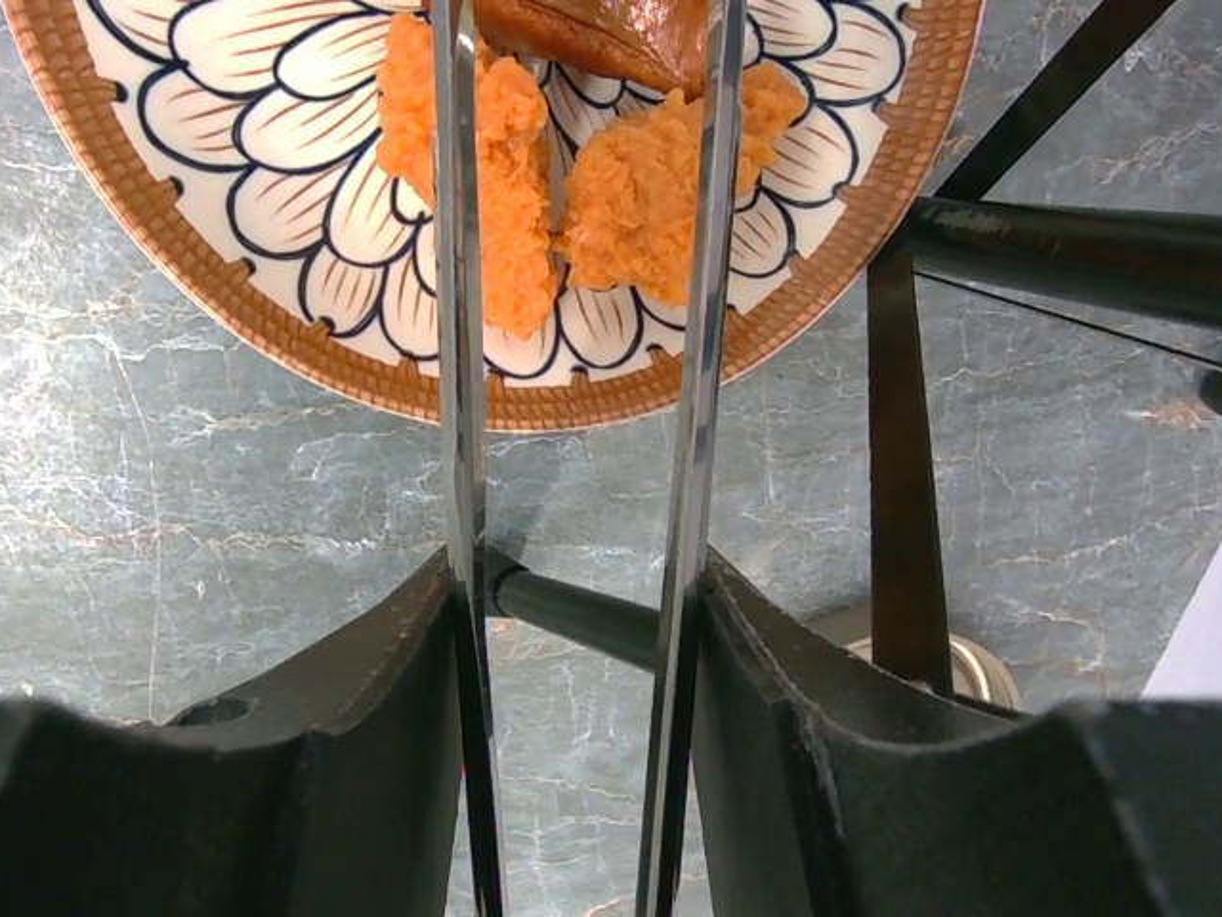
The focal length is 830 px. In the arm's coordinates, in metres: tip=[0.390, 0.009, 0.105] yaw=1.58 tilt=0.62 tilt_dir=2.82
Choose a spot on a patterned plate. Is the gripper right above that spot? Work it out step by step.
Patterned plate: at (210, 94)
Spot straight below the gripper: (507, 421)
Offset right in the picture ≈ -0.066 m
Offset up in the picture ≈ 0.085 m
Picture right, in the arm's axes = (cos(yaw), sin(yaw)) = (cos(1.58), sin(1.58)) = (-0.009, 1.000)
Picture up, in the arm's axes = (-sin(yaw), cos(yaw)) = (-1.000, -0.009)
Move = offset right * picture right + offset up * picture up = -0.066 * (-0.009, 1.000) + 0.085 * (-1.000, -0.009) = (-0.084, -0.067) m
New position = tip + move = (0.390, 0.009) + (-0.084, -0.067) = (0.306, -0.058) m
Length of the move = sqrt((-0.084)^2 + (-0.067)^2) = 0.107 m
Lined up (within 0.02 m)? 0.107 >= 0.02, so no
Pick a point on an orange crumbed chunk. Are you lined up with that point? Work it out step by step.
Orange crumbed chunk: at (514, 148)
Spot straight below the gripper: (507, 421)
Offset right in the picture ≈ -0.001 m
Offset up in the picture ≈ 0.072 m
Picture right, in the arm's axes = (cos(yaw), sin(yaw)) = (cos(1.58), sin(1.58)) = (-0.009, 1.000)
Picture up, in the arm's axes = (-sin(yaw), cos(yaw)) = (-1.000, -0.009)
Move = offset right * picture right + offset up * picture up = -0.001 * (-0.009, 1.000) + 0.072 * (-1.000, -0.009) = (-0.072, -0.002) m
New position = tip + move = (0.390, 0.009) + (-0.072, -0.002) = (0.318, 0.007) m
Length of the move = sqrt((-0.072)^2 + (-0.002)^2) = 0.072 m
Lined up (within 0.02 m)? 0.072 >= 0.02, so no
